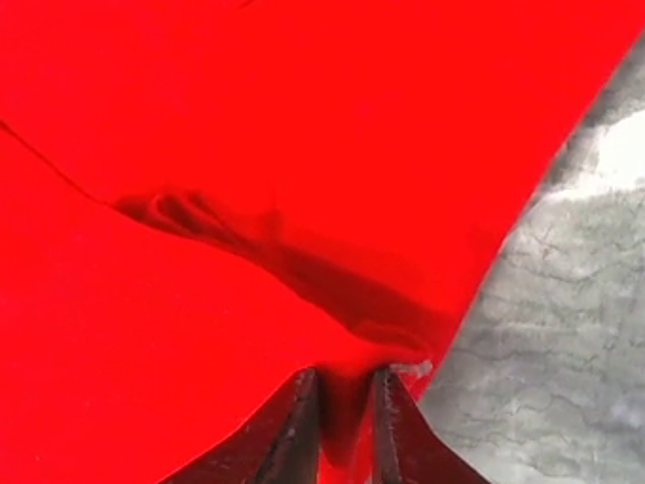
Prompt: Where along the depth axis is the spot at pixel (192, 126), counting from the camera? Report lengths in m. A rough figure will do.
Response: 0.17 metres

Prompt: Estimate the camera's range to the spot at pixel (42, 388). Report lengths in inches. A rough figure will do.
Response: 8 inches

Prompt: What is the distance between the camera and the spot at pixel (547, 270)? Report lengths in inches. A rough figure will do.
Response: 6 inches

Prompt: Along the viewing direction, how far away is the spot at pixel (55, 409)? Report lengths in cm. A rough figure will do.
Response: 21 centimetres

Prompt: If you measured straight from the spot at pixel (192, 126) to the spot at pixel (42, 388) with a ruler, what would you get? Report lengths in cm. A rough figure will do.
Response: 9 centimetres

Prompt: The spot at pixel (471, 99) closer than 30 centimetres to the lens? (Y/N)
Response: Y

